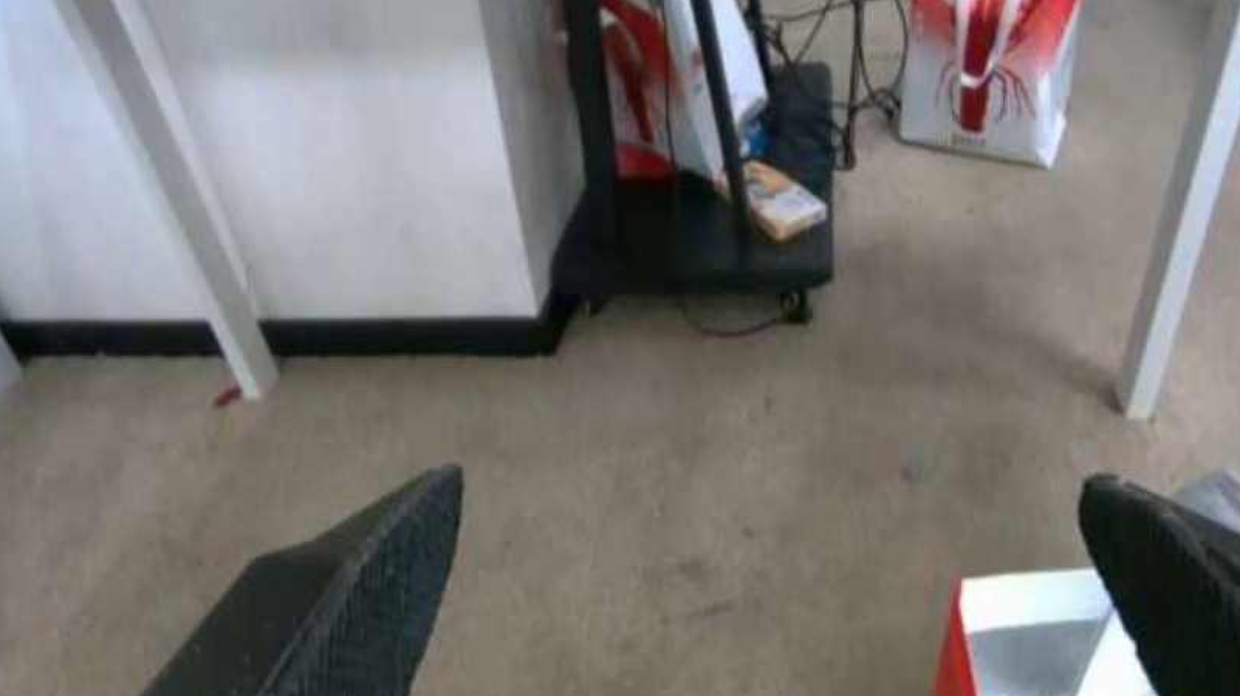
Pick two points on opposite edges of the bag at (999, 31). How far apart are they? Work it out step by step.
Real span ≈ 27.5 cm
Edges: (913, 19), (1075, 43)
Span in pixels = √((1075 − 913)² + (43 − 19)²) = 164 px
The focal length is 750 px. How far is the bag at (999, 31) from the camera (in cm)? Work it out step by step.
Depth = focal length × real span / span in pixels = 750 × 27.5 / 164 = 125.8 cm
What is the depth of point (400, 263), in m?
1.056
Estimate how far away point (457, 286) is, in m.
1.066
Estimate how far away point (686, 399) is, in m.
1.011
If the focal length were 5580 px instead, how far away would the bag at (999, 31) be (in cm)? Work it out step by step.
Depth = focal length × real span / span in pixels = 5580 × 27.5 / 164 = 935.7 cm
